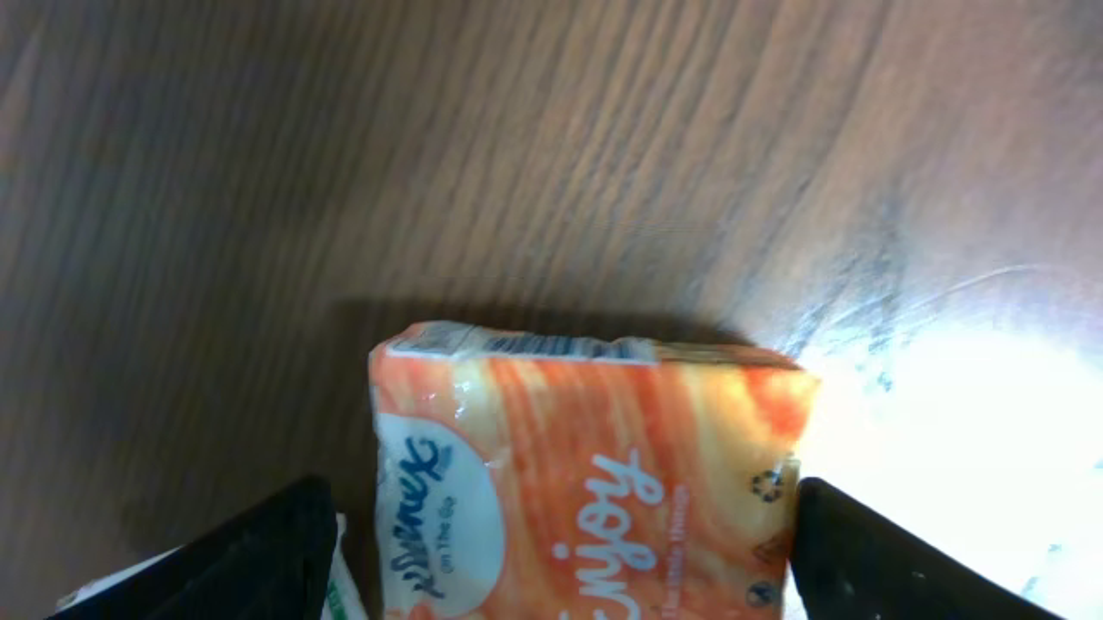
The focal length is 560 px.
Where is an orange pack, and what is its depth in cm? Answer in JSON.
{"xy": [588, 464], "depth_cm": 8.9}
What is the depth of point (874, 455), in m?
0.115
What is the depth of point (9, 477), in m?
0.127
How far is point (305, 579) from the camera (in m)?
0.091
